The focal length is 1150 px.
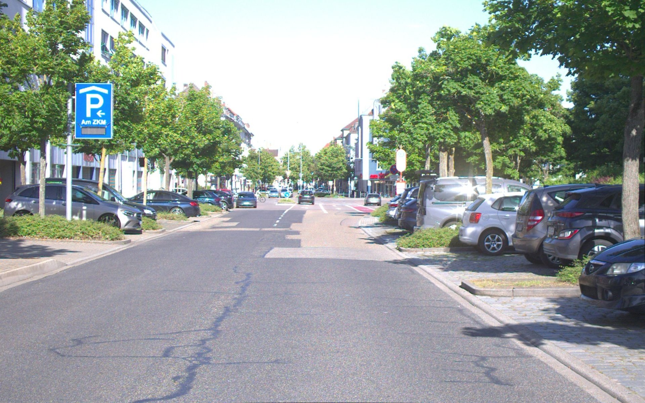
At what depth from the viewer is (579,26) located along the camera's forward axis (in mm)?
16252

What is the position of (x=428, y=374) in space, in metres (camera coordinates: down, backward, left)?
(1.46, -9.56, -0.90)

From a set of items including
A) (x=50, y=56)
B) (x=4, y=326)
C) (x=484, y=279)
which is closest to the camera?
(x=4, y=326)

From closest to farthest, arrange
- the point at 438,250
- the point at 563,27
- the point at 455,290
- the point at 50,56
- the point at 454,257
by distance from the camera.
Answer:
the point at 563,27 < the point at 455,290 < the point at 454,257 < the point at 438,250 < the point at 50,56

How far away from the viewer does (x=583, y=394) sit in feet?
28.9

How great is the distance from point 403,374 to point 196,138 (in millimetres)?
54101

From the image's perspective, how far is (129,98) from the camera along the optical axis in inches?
1549

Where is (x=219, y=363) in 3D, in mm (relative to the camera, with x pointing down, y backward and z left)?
(1419, -9915, 873)

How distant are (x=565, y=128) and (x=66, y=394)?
215ft

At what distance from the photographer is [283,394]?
8.52 m

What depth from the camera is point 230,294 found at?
641 inches

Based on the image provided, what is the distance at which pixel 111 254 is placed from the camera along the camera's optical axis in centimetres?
2701

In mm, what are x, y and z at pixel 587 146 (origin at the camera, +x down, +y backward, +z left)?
(-3214, -73900, -17137)

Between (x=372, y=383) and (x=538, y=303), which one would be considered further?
(x=538, y=303)

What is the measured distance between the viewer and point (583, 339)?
11.9 metres

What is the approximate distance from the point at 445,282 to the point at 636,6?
6.16m

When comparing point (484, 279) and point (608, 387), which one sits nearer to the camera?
point (608, 387)

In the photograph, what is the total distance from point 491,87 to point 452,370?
64.0 feet

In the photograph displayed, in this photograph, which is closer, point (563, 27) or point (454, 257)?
point (563, 27)

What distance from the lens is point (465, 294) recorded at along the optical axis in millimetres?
17279

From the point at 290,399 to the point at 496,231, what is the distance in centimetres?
1883

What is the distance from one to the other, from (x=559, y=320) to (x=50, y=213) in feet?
85.0

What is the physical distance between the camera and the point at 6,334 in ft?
38.7
